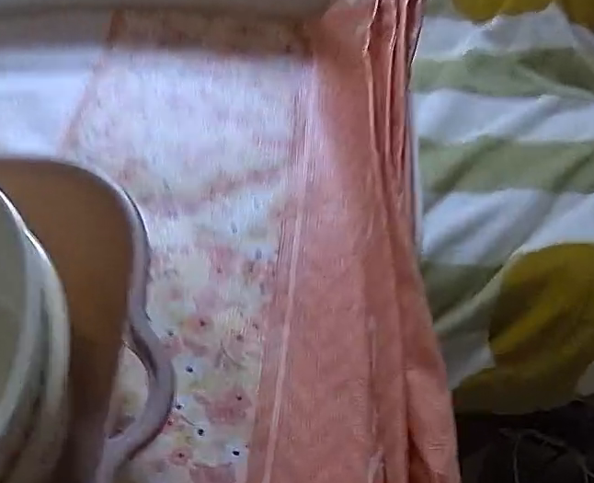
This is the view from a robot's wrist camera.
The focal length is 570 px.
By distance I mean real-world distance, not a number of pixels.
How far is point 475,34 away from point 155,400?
60.1 centimetres.
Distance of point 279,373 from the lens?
19.3 centimetres.
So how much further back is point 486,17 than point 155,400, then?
47.7 centimetres.
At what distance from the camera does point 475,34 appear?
59.8 centimetres.
